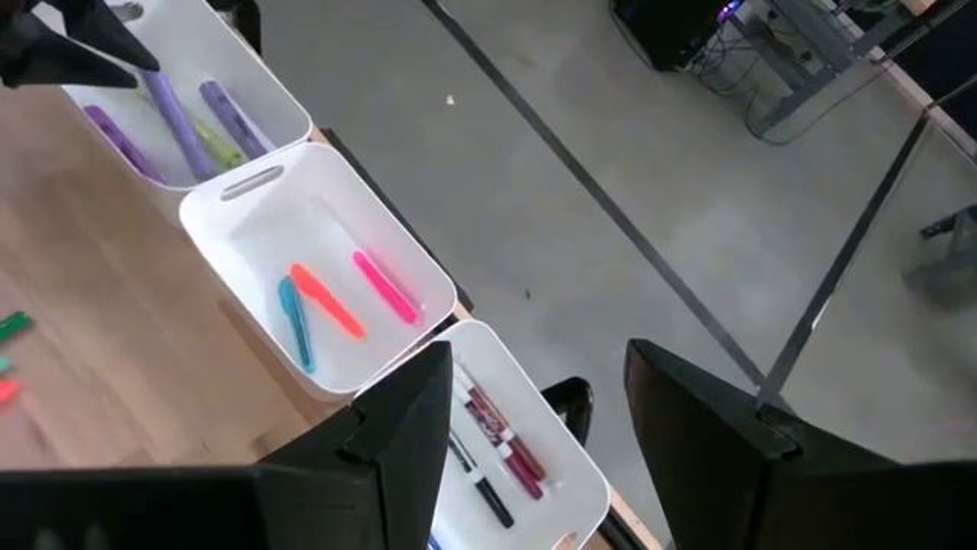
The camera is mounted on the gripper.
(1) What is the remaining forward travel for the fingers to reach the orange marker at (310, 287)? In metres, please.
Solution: 0.315 metres
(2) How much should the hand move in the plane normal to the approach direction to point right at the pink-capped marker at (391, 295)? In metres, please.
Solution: left by 0.110 metres, then down by 0.126 metres
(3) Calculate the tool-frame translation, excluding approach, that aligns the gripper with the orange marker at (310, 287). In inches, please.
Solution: left by 7.0 inches, then down by 4.3 inches
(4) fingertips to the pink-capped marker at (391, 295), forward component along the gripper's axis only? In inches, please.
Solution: 13.2 inches
